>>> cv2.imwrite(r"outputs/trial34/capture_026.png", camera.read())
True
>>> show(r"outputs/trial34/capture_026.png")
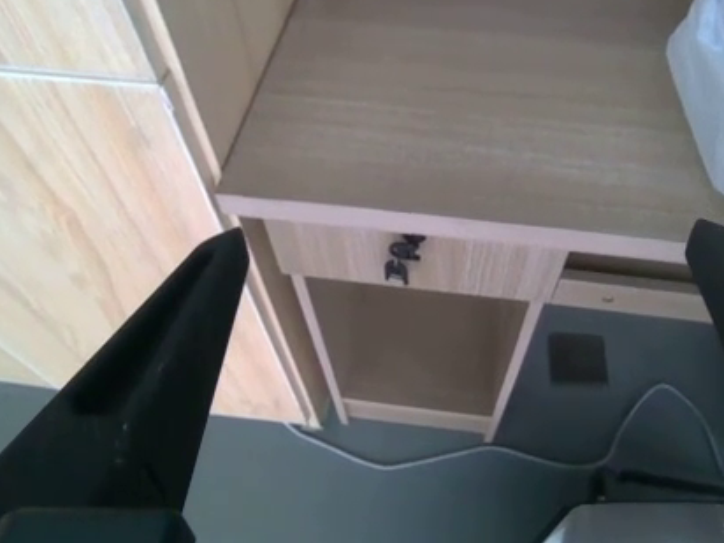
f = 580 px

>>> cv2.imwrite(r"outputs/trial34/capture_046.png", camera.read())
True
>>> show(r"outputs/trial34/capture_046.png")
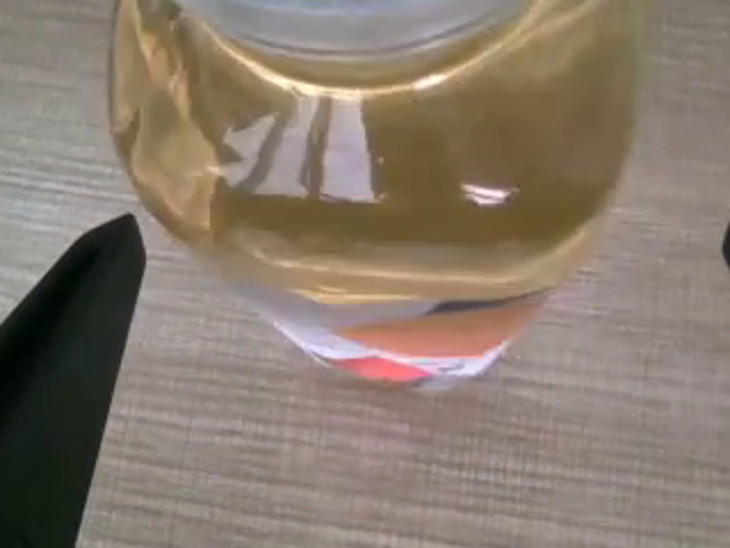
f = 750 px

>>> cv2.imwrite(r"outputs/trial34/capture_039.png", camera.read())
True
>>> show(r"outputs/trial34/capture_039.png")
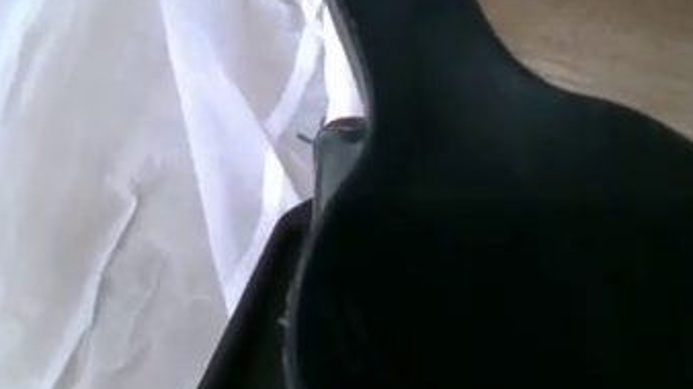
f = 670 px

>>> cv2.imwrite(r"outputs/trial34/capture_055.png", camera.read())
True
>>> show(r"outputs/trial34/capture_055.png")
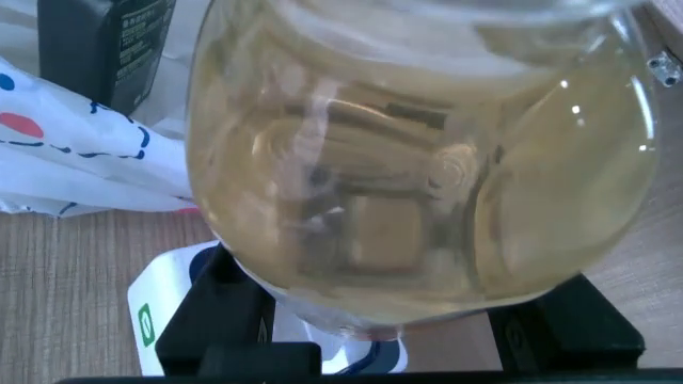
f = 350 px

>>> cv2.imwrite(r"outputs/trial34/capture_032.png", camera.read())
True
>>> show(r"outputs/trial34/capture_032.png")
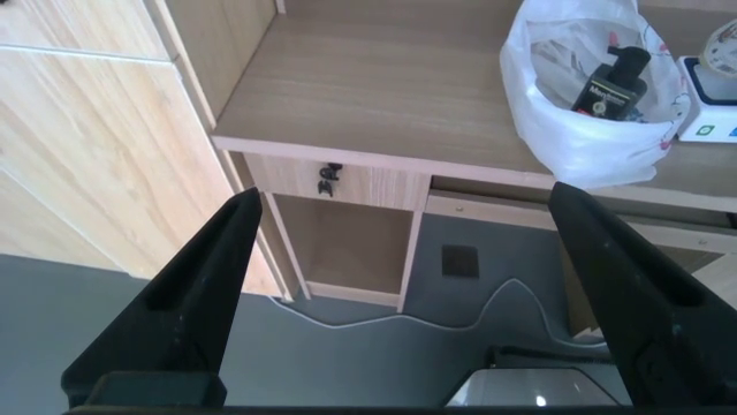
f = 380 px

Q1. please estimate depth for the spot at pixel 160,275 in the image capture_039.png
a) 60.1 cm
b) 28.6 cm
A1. b

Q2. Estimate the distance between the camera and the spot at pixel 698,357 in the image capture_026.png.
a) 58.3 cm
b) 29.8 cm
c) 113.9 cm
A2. c

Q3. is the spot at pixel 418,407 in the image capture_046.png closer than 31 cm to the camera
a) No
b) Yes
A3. b

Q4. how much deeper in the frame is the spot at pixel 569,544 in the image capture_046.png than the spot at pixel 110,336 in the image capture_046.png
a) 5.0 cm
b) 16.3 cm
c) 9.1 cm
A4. c

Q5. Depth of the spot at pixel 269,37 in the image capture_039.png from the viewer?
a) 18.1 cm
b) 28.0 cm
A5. b

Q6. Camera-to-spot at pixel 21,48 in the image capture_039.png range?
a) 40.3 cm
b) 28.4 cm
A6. b

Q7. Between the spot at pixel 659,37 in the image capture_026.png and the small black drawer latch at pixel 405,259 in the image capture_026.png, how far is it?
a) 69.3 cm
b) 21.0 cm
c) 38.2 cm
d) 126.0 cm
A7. c

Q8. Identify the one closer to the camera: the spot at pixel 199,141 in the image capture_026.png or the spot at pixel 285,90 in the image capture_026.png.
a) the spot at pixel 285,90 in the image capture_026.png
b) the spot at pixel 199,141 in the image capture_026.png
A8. b

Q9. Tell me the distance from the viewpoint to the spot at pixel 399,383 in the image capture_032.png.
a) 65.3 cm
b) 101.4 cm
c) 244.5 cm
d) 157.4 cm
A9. b

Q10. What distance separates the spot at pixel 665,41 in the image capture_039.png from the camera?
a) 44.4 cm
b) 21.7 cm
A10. b

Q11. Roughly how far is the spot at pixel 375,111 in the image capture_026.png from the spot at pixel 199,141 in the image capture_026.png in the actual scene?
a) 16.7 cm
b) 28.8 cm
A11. a

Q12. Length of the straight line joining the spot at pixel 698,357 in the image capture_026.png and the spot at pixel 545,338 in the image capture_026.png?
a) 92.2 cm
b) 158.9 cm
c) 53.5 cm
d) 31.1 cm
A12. d

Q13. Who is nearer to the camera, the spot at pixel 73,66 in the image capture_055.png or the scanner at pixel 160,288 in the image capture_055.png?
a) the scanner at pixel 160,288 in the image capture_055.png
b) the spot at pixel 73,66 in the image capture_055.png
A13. a

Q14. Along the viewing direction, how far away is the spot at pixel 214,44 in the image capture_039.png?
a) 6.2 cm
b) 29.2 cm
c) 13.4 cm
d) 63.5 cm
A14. b

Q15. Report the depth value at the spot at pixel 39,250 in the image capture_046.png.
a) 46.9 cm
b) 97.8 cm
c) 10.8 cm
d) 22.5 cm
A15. d

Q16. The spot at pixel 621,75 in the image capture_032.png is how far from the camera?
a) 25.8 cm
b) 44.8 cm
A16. b

